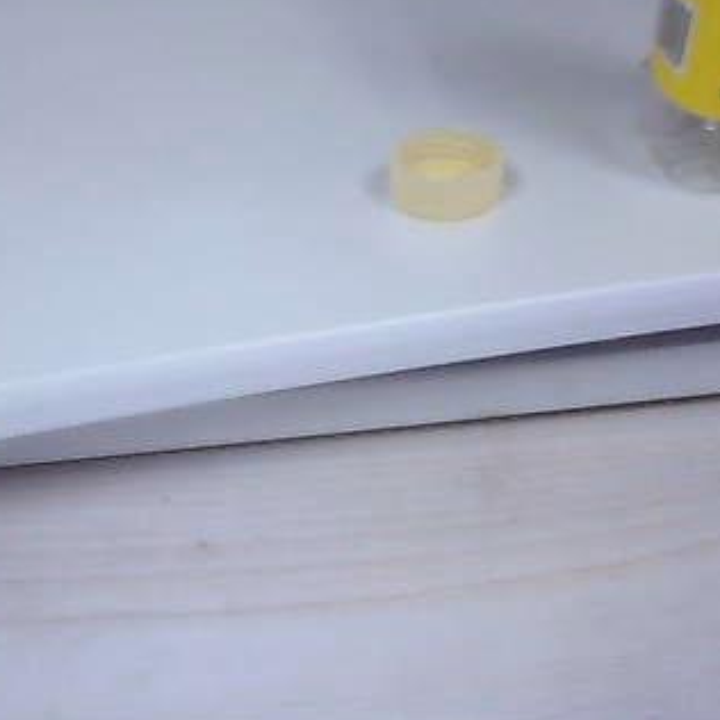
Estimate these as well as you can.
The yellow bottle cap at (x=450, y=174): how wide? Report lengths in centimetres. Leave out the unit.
3.5

